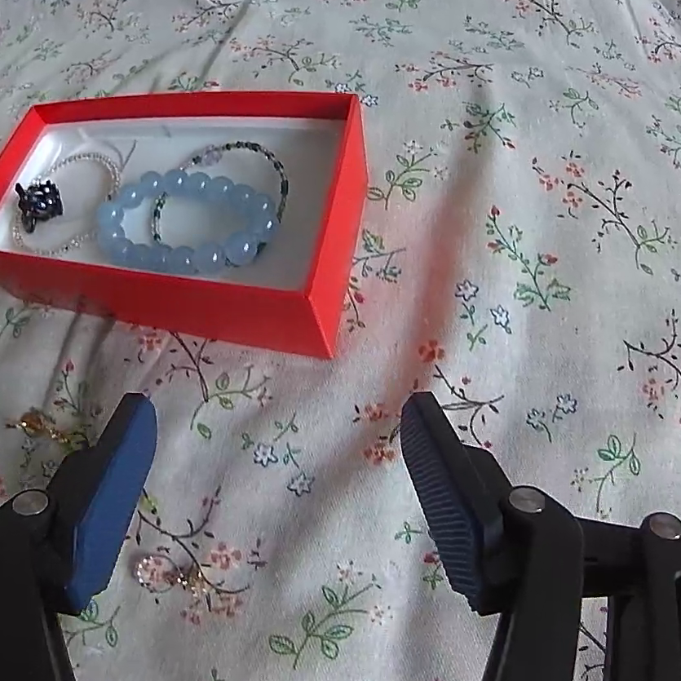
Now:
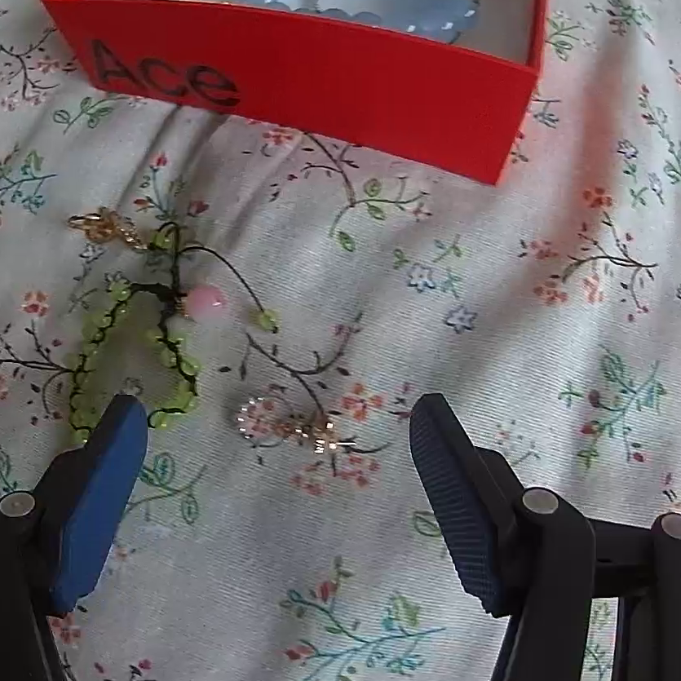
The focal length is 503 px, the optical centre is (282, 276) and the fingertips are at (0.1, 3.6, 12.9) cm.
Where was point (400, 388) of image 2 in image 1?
[253, 543]
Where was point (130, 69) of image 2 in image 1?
[33, 291]
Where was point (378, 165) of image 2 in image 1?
[229, 358]
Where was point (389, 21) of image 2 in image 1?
[199, 255]
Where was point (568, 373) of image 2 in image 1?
[404, 516]
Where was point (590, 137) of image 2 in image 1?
[431, 285]
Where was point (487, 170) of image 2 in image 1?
[320, 348]
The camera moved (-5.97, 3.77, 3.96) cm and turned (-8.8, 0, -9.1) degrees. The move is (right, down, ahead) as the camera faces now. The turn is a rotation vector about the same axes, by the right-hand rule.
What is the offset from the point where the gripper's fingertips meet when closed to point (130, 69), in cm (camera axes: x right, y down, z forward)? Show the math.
Same point in image 1: (33, 291)
Lens distortion: too large to triangulate
Depth ≈ 18.9 cm
Right of the camera ≈ -6.3 cm
Down from the camera ≈ -8.6 cm
From the fingertips = (right, down, depth) − fingertips = (-6.3, -8.6, 18.9) − (0.1, 3.6, 12.9) = (-6.4, -12.2, 6.0) cm
Is that point where the fingertips would close? no
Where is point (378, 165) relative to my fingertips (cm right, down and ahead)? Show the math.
Same point in image 1: (229, 358)
Lens distortion: small
With the camera's turn undone = (229, 358) rotated by (8.8, 0, 9.1) degrees = (224, 271)
Shift in x = 224 − 378 = -154 px
Pixels from centre = 224 − 282 = -58 px
Depth = (focal length × move right − pixels from centre × move ahead) / shift = (503 × (-5.97) − (-58) × 3.96) / (-154) = (-3002.91 − (-229.68)) / (-154) = -2773.23 / (-154) = 18.0 cm
Right of the camera = (x − centre x) × depth / focal length = (378 − 282) × 18.0 / 503 = 3.4 cm
Down from the camera = (y − centre y) × depth / focal length = (165 − 276) × 18.0 / 503 = -4.0 cm
From the fingertips = (right, down, depth) − fingertips = (3.4, -4.0, 18.0) − (0.1, 3.6, 12.9) = (3.3, -7.6, 5.1) cm
Is that point where the fingertips would close? no
